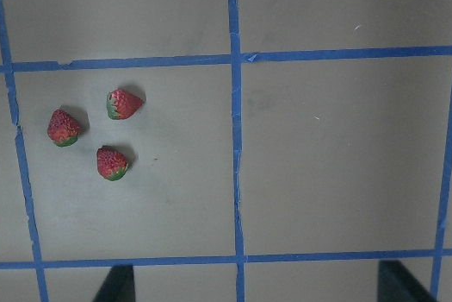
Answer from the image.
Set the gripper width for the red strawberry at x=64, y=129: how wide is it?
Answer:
about 33 mm
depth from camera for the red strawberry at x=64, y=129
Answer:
about 412 mm
